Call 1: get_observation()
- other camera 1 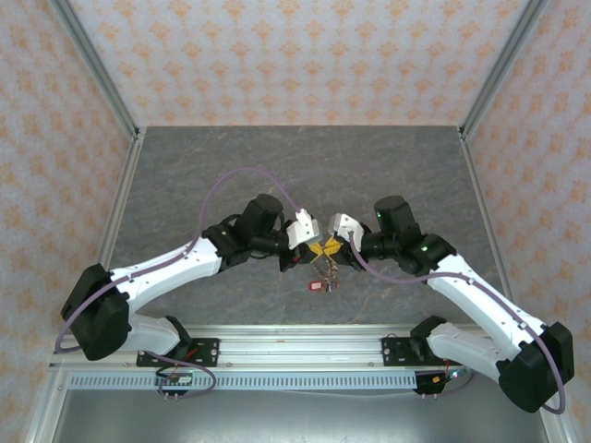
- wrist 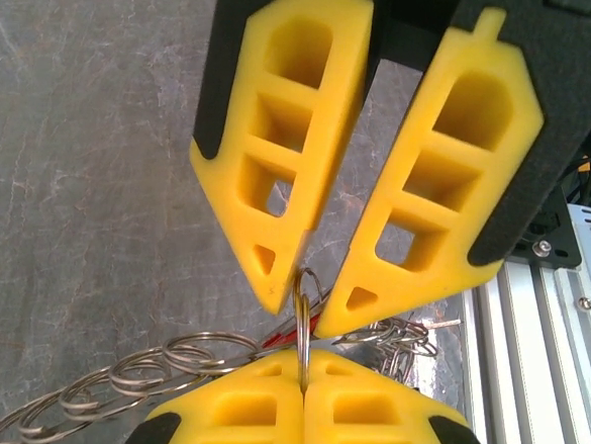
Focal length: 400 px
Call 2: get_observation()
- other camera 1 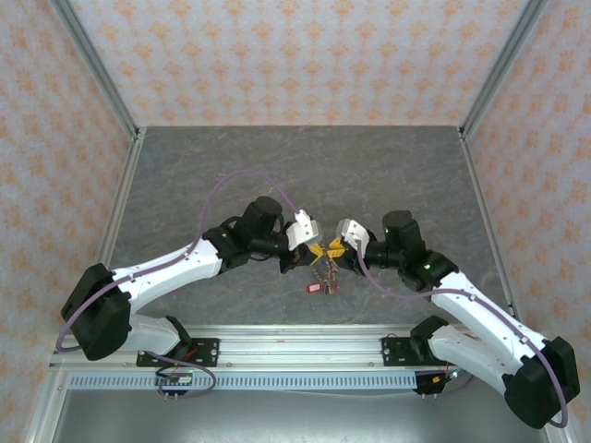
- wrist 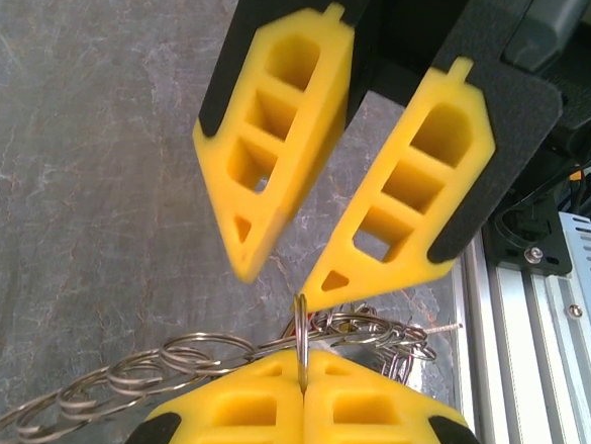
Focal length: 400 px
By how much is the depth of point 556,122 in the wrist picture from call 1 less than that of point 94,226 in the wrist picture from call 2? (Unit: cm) 23.6
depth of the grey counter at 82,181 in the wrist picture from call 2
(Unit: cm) 31.9
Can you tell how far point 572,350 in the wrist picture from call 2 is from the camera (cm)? 28.9
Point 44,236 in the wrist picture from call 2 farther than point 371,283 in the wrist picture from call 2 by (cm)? 20.1
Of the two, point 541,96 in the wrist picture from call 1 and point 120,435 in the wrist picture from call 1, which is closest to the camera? point 541,96 in the wrist picture from call 1
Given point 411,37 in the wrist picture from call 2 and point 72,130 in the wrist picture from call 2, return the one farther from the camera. point 72,130 in the wrist picture from call 2
